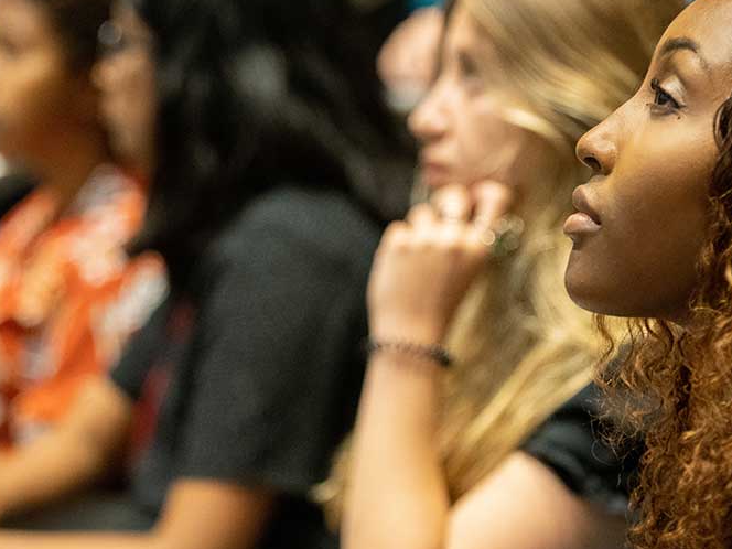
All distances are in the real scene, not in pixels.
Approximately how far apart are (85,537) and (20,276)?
0.83 meters

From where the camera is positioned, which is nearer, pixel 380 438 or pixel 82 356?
pixel 380 438

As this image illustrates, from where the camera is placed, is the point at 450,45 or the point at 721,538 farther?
the point at 450,45

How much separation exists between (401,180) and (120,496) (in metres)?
0.52

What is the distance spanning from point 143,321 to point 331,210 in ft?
1.38

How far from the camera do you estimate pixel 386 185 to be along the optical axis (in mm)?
3744

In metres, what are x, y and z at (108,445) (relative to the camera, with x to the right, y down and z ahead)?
(-0.30, 0.20, 3.89)

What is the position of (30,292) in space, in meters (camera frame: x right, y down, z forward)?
(-0.43, 0.02, 4.27)

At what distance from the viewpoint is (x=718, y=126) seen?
5.62ft

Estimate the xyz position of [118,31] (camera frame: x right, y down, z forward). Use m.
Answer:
(-0.29, -0.29, 3.97)

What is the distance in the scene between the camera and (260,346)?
337 cm

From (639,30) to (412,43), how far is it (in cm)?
259

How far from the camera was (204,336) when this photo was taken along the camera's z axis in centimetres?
349

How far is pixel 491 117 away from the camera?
282 cm

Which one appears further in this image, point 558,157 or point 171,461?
point 171,461

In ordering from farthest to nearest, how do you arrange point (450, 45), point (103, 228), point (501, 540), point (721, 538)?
point (103, 228)
point (450, 45)
point (501, 540)
point (721, 538)

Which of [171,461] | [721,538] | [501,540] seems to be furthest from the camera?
[171,461]

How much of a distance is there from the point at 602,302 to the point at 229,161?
189cm

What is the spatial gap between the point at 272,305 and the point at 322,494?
0.28 meters

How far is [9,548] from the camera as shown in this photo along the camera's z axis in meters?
3.63

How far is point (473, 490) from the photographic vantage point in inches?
101

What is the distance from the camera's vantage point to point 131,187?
4.41 metres

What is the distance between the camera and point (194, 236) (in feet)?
12.0
